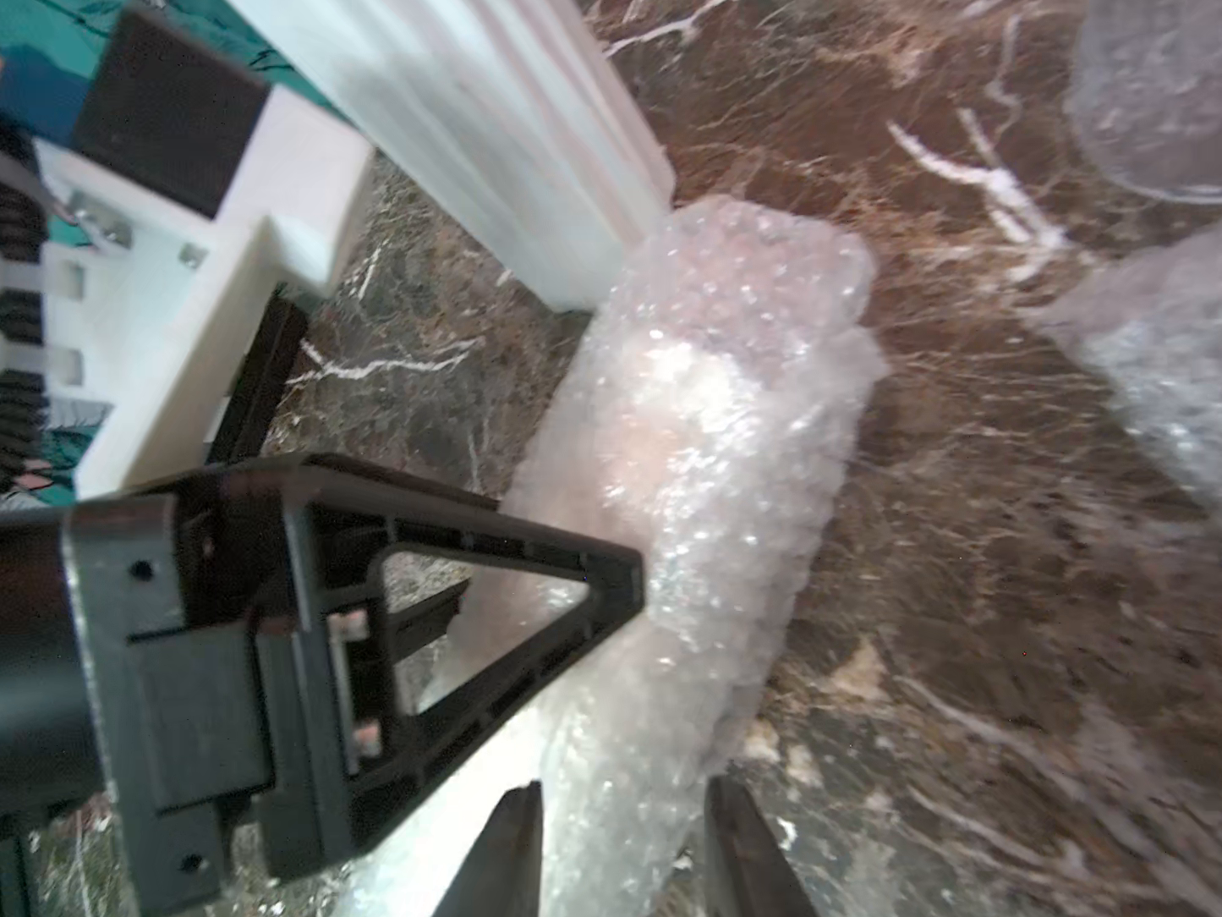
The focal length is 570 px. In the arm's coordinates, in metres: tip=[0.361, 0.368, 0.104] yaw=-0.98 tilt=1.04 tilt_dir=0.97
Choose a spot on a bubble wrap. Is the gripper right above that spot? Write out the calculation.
Bubble wrap: pixel (693, 445)
Going straight down, the gripper lands at: (774, 811)
Gap right in the image ≈ 0.008 m (as if seen from straight overhead; perspective puts the point's pixel left of the landing spot)
Gap up in the image ≈ 0.075 m
Image right, in the arm's axes = (cos(yaw), sin(yaw)) = (cos(-0.98), sin(-0.98)) = (0.557, -0.830)
Image up, in the arm's axes = (-sin(yaw), cos(yaw)) = (0.830, 0.557)
Move = gap right × image right + gap up × image up = 0.008 × (0.557, -0.830) + 0.075 × (0.830, 0.557) = (0.067, 0.035) m
Goal = tip + move = (0.361, 0.368) + (0.067, 0.035) = (0.428, 0.403) m
Distance to move = √(0.067² + 0.035²) = 0.076 m
Lined up (within 0.02 m)? 0.076 ≥ 0.02, so no
